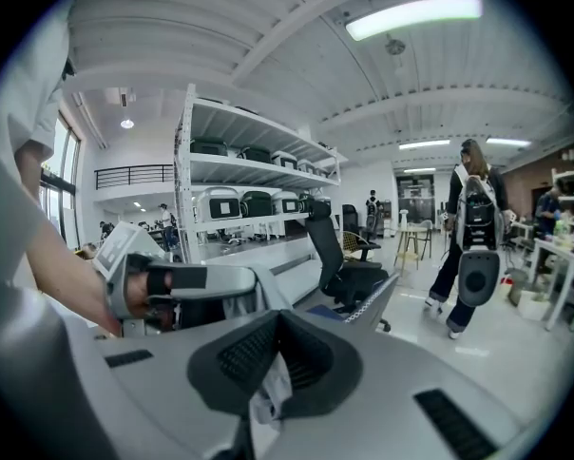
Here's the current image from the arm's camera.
What's the camera depth reading for point column 155, row 300?
Options: 0.05 m | 0.10 m | 0.02 m
0.10 m
What's the camera depth reading for point column 288, row 151?
Options: 1.75 m | 3.83 m | 18.47 m | 8.42 m
1.75 m
What's the camera depth reading for point column 351, row 226?
Options: 1.50 m | 4.12 m | 2.49 m
2.49 m
What's the camera depth reading for point column 271, row 202?
Options: 2.77 m | 0.67 m | 1.36 m
1.36 m
What's the camera depth reading for point column 282, row 288?
Options: 0.25 m | 1.61 m | 0.86 m | 0.46 m
1.61 m
What's the camera depth reading for point column 296, row 188?
Options: 2.19 m | 0.60 m | 1.15 m | 0.32 m
2.19 m
Along the viewing direction, how far away is point column 302, row 289?
Options: 1.56 m | 0.46 m | 2.89 m | 0.84 m
1.56 m
Report the point-to-point distance between point column 302, row 289 and point column 271, row 202.
Options: 0.47 m | 0.22 m | 1.02 m
1.02 m
